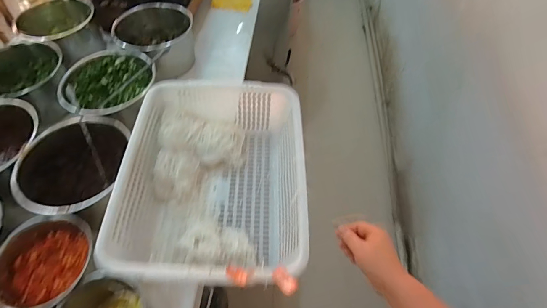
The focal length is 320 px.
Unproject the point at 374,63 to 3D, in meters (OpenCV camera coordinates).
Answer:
(0.698, -0.622, 2.198)

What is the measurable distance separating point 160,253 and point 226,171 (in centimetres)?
22.1

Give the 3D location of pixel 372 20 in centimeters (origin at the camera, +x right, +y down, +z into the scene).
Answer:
(75.3, -101.6, 241.8)

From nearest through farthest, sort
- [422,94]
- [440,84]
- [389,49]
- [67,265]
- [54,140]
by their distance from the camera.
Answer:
[67,265] → [54,140] → [440,84] → [422,94] → [389,49]

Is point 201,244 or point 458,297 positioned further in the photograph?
point 458,297

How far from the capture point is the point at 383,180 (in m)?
1.675

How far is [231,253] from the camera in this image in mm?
606

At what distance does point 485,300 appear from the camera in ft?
2.901

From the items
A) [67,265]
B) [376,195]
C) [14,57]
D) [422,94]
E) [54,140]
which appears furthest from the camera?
[376,195]

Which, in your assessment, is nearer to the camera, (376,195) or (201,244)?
(201,244)

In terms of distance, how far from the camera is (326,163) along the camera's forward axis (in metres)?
1.999

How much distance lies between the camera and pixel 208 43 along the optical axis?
40.99 inches

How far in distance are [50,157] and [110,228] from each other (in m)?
0.248

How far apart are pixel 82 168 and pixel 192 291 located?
0.351 metres

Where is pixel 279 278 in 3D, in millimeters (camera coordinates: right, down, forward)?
(9, 192, 490)

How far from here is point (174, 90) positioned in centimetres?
72.9

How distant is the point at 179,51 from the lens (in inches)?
35.95

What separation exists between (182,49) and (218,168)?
0.417m

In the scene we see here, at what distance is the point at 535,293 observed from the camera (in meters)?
0.724

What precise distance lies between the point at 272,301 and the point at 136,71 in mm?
1037

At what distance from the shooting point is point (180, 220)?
65.6 centimetres

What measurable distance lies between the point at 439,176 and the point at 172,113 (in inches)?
35.80
